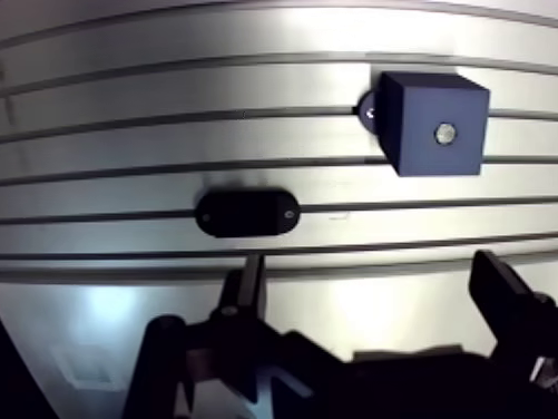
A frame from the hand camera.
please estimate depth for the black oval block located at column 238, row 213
412 millimetres

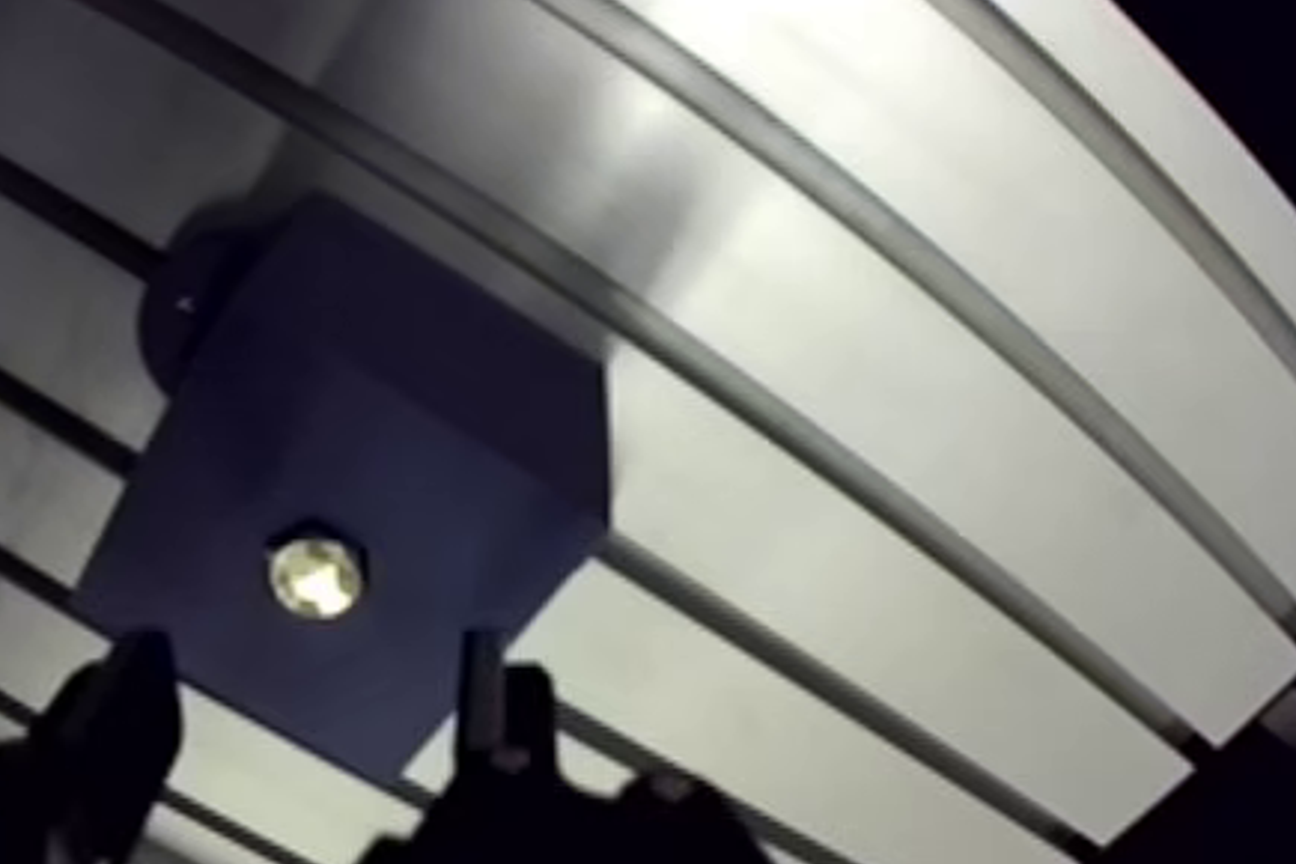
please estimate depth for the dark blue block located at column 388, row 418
186 millimetres

